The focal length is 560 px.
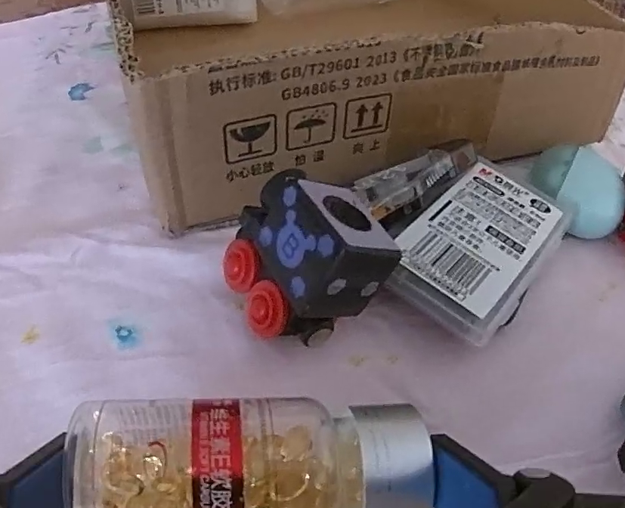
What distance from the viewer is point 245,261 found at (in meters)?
0.191

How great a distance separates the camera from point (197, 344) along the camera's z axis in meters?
0.193

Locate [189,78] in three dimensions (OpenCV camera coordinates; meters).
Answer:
(-0.039, -0.058, 0.174)

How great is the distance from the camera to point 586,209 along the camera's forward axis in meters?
0.234

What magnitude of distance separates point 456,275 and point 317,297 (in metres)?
0.059

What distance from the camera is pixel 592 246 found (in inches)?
9.53

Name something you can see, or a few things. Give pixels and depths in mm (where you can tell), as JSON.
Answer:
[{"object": "clear plastic case", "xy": [480, 252]}, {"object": "open cardboard box", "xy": [382, 101], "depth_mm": 213}, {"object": "pale blue oval case", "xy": [583, 193], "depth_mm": 237}, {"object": "black toy train block", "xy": [310, 265], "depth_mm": 167}]

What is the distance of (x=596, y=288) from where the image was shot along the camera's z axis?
0.225 metres

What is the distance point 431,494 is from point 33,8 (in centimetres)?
45.0

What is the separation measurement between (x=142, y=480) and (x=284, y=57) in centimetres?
13.8

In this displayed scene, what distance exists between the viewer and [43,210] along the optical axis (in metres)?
0.229

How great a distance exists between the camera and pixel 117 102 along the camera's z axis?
0.289m

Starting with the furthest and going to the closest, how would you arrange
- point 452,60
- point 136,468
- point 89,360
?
point 452,60 > point 89,360 > point 136,468

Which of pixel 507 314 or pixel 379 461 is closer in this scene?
pixel 379 461

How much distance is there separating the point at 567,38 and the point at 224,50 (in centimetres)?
18.5

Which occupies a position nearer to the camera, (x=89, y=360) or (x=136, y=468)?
(x=136, y=468)

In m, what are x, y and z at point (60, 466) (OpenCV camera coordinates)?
(-0.055, 0.046, 0.108)

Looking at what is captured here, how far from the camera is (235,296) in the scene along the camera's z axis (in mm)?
208
